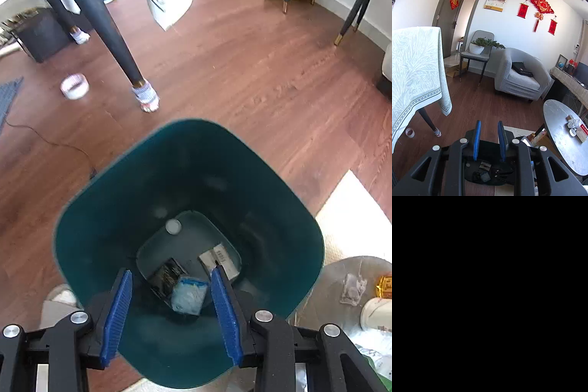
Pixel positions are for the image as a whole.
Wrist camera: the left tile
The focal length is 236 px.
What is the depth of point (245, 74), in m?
0.592
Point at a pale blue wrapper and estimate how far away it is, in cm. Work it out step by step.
Location: (190, 294)
Edges: (172, 290), (204, 300)
Span in the image = √((204 − 172)² + (300 − 290)²) = 34 px
Physical span ≈ 6.3 cm
Distance from the camera = focal length × physical span / span in the image = 236 × 6.3 / 34 = 43.7 cm
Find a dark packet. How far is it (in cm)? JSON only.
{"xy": [168, 276], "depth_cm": 43.9}
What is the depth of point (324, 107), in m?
0.544
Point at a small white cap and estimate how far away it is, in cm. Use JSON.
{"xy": [173, 227], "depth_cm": 47.5}
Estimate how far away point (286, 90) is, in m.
0.567
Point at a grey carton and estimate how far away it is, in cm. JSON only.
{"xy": [220, 259], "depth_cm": 45.0}
